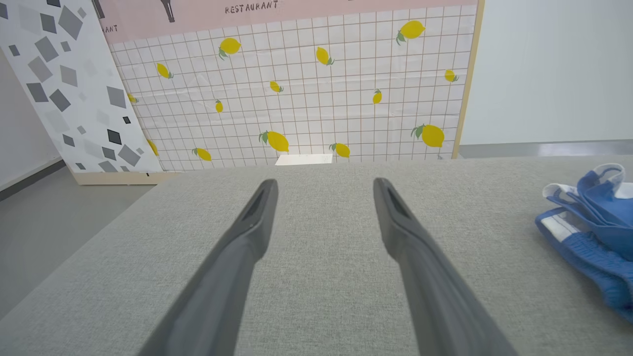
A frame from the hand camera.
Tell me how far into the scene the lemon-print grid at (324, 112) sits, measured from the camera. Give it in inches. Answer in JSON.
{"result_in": 36.0}
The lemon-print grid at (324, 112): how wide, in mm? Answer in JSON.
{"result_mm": 469}
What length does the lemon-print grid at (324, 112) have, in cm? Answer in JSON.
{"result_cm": 126.1}
